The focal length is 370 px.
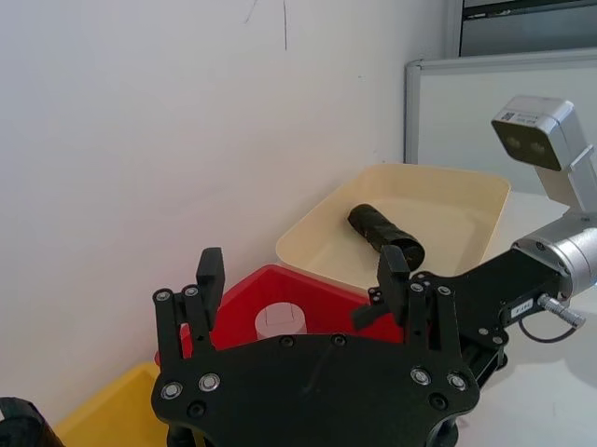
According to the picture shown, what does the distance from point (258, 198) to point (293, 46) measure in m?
0.228

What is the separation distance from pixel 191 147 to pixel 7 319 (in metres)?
0.245

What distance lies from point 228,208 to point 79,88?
22.2 cm

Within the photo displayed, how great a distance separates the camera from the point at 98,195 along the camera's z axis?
35.8 centimetres

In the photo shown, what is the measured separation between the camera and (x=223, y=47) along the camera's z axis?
1.437ft

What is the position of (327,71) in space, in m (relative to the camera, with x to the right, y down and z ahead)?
(0.048, -0.260, 0.607)

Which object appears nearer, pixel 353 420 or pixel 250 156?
pixel 353 420

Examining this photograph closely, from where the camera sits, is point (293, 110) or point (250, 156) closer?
point (250, 156)

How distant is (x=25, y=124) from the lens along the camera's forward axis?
0.985 ft

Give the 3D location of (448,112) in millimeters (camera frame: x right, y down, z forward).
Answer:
(329, -255, 806)

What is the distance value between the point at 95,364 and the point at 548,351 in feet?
1.589

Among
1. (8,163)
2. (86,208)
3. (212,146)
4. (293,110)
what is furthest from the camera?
(293,110)

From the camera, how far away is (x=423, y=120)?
33.39 inches

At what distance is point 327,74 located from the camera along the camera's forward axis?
1.998 ft

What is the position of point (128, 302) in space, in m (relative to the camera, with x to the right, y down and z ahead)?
(-0.190, 0.083, 0.407)

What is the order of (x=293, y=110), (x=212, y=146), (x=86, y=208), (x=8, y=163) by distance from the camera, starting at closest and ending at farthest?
1. (x=8, y=163)
2. (x=86, y=208)
3. (x=212, y=146)
4. (x=293, y=110)

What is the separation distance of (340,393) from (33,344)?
0.361m

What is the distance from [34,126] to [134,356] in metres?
0.269

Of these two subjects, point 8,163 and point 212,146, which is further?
point 212,146

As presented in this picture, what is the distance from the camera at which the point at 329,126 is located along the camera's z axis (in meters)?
0.644

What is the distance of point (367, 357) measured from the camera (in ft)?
0.349

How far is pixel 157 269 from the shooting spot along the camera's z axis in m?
0.429

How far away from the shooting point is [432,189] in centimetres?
65.5
